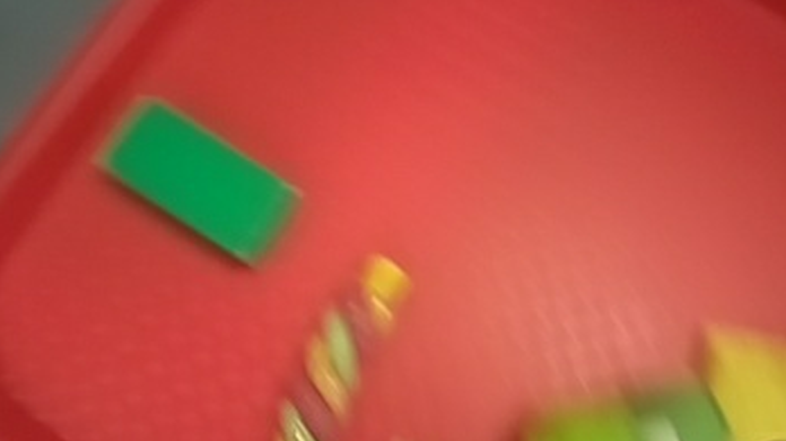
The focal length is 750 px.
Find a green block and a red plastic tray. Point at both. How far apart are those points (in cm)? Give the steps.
Green block: pixel (175, 161), depth ≈ 24.4 cm
Red plastic tray: pixel (536, 75), depth ≈ 26.6 cm
Difference in the image plane ≈ 12.6 cm
Depth difference = 26.6 - 24.4 = 2.2 cm
Straight-line distance = √(difference in the image plane² + depth difference²) = √(12.6² + 2.2²) = 12.8 cm
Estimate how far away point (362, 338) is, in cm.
23.7
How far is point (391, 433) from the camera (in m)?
0.24
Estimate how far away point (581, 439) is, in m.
0.21
